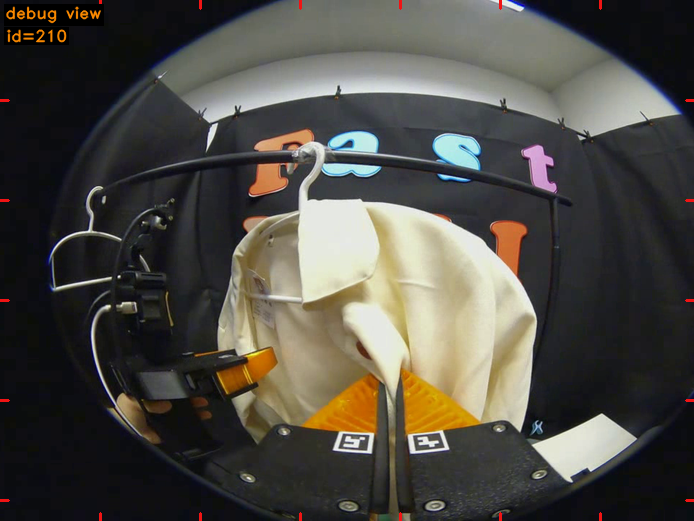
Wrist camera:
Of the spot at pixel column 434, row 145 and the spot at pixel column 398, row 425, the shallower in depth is the spot at pixel column 398, row 425.
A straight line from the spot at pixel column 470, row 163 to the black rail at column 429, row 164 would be 0.682 m long.
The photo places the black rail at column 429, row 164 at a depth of 0.264 m.
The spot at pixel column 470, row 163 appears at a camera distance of 0.747 m.
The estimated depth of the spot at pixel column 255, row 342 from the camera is 0.319 m.
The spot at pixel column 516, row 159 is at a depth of 0.689 m.
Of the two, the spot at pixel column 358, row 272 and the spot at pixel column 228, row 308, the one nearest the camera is the spot at pixel column 358, row 272.
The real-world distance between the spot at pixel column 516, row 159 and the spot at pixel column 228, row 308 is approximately 1.120 m.
